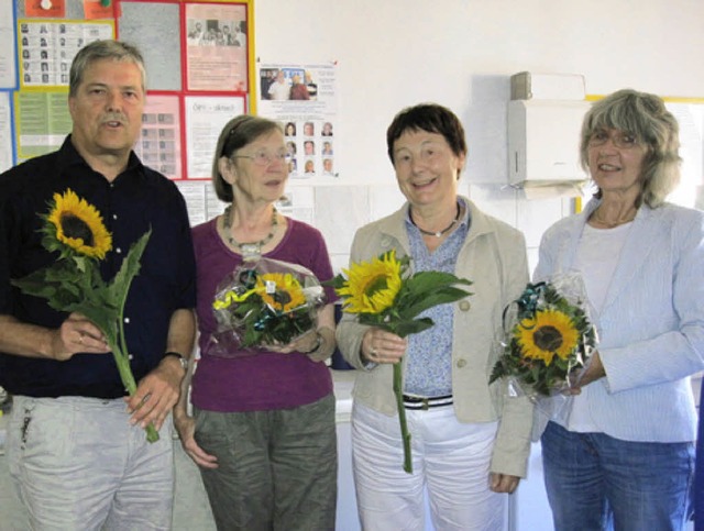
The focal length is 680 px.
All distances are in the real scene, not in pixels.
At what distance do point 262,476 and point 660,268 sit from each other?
1.05 meters

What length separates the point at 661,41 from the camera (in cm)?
295

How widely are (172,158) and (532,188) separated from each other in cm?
145

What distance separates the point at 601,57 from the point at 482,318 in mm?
1843

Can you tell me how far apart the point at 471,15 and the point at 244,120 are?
140 cm

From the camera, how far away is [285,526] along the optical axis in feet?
5.55

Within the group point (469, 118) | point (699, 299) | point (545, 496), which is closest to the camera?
point (699, 299)

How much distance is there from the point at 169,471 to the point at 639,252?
1.20 metres

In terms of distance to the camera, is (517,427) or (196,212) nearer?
(517,427)

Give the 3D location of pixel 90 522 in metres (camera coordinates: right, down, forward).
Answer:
(-0.57, 0.57, 1.49)

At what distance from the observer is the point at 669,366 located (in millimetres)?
1468

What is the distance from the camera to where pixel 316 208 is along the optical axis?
2.69m

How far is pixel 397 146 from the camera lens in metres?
1.64

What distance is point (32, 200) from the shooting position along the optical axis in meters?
1.48

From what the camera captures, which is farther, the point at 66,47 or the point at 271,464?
the point at 66,47

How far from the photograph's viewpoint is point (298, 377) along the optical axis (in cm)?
168

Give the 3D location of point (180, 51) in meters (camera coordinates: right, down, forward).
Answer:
(-0.64, -0.80, 2.54)

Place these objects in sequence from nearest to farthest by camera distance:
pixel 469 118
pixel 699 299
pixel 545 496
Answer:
pixel 699 299
pixel 545 496
pixel 469 118

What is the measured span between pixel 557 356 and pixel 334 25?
1.73 metres

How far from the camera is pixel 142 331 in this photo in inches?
61.9

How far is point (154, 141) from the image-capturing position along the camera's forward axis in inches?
101

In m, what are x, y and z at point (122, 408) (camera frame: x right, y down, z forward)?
(-0.52, 0.32, 1.53)

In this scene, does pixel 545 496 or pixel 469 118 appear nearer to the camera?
pixel 545 496
